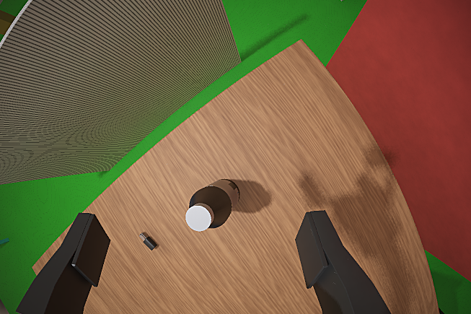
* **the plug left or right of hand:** left
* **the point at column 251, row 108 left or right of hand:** right
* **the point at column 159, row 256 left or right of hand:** left
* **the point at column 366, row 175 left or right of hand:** right
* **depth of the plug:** 17.1 in
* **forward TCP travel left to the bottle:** 4.8 in
